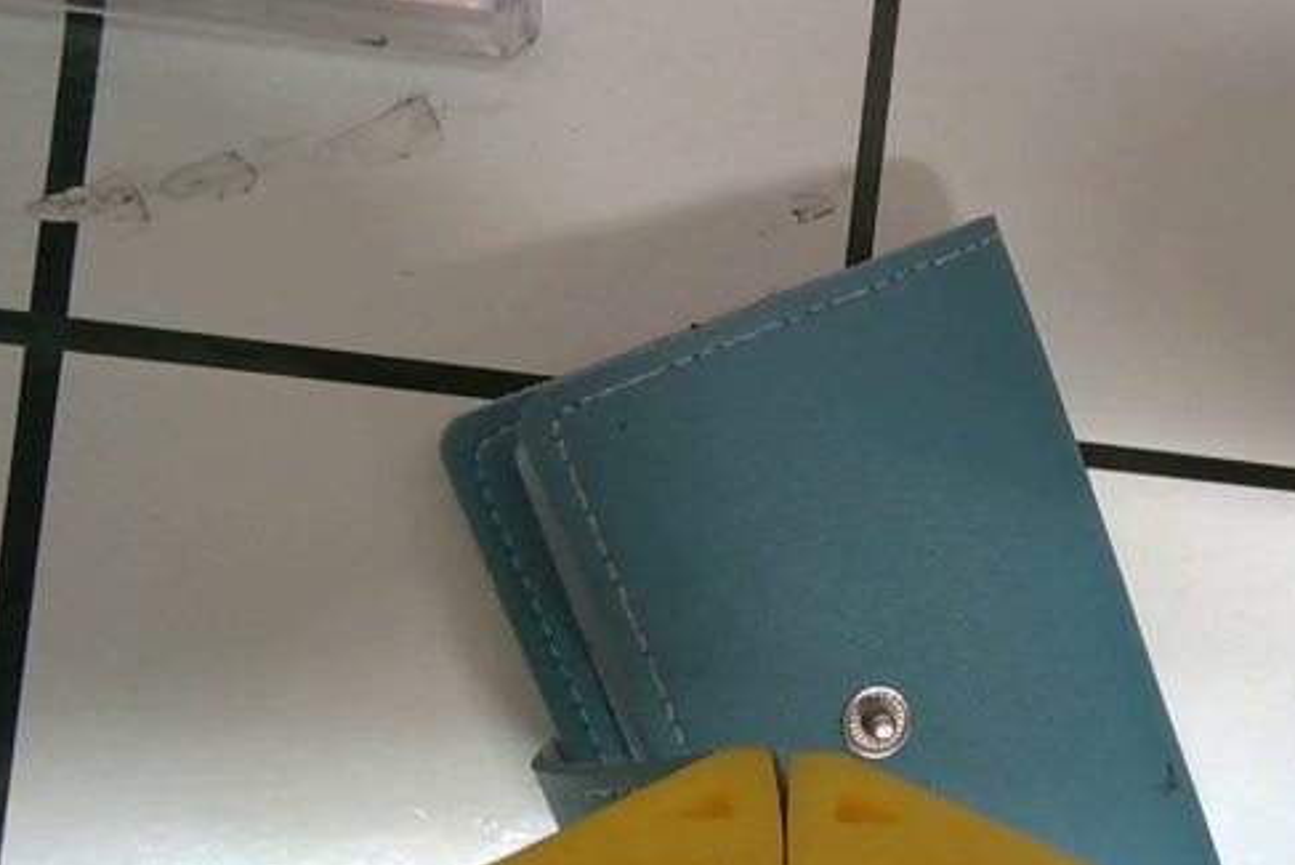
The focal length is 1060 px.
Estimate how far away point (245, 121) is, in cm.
12.7
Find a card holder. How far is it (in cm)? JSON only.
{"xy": [796, 525], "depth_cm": 12.5}
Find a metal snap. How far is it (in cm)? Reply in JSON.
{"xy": [878, 717], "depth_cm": 12.9}
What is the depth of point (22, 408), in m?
0.121
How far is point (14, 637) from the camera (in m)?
0.122
